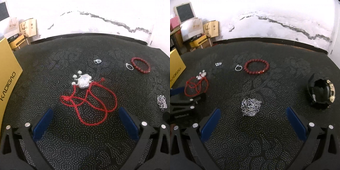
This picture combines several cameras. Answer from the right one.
[INFO] the spot at column 246, row 96 or the spot at column 241, row 134 in front: the spot at column 241, row 134
[INFO] range to the spot at column 216, row 81: 18.7 cm
[INFO] farther from camera (the spot at column 218, row 26 vs the spot at column 277, row 146): the spot at column 218, row 26
[INFO] the spot at column 227, row 36 camera distance: 133.1 cm
[INFO] distance from camera to the spot at column 242, row 20: 105.8 cm
